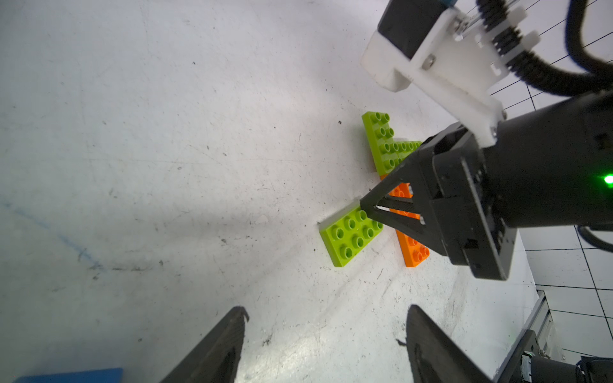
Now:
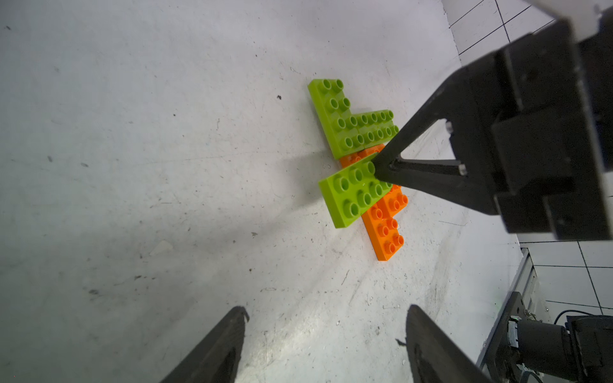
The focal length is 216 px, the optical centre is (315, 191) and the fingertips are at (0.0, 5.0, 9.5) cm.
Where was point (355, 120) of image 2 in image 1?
[397, 146]
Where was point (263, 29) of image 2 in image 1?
[332, 71]
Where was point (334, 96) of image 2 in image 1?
[382, 126]
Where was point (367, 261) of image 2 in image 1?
[397, 265]
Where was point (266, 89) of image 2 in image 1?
[331, 115]
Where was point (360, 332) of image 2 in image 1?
[389, 323]
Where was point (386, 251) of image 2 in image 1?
[414, 258]
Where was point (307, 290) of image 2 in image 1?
[352, 276]
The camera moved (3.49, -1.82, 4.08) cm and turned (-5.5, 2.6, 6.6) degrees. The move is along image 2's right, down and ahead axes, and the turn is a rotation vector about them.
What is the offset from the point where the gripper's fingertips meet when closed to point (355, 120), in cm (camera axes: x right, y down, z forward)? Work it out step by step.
In image 1: (397, 146)
Lens distortion: small
Corrected for the turn = (397, 146) rotated by (5.5, -2.6, -6.6) degrees = (381, 116)
Shift in x = 381 - 355 = 26 px
Pixels from centre = 381 - 315 = 66 px
Depth = (focal length * move right - pixels from centre * move ahead) / shift = (216 * 3.49 - 66 * 4.08) / 26 = (753.84 - 269.28) / 26 = 484.56 / 26 = 18.6 cm
Right of the camera ~ 3.5 cm
Down from the camera ~ -5.8 cm
From the fingertips = (right, down, depth) - fingertips = (3.5, -5.8, 18.6) - (0.0, 5.0, 9.5) = (3.5, -10.8, 9.1) cm
If I closed now, would that point be between the fingertips? no
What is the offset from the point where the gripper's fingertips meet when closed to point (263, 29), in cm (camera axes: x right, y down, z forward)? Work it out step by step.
In image 1: (332, 71)
Lens distortion: small
Corrected for the turn = (332, 71) rotated by (5.5, -2.6, -6.6) degrees = (307, 42)
Shift in x = 307 - 263 = 44 px
Pixels from centre = 307 - 315 = -8 px
Depth = (focal length * move right - pixels from centre * move ahead) / shift = (216 * 3.49 - (-8) * 4.08) / 44 = (753.84 - (-32.64)) / 44 = 786.48 / 44 = 17.9 cm
Right of the camera ~ -4.3 cm
Down from the camera ~ -12.7 cm
From the fingertips = (right, down, depth) - fingertips = (-4.3, -12.7, 17.9) - (0.0, 5.0, 9.5) = (-4.3, -17.7, 8.4) cm
If I closed now, would that point be between the fingertips? no
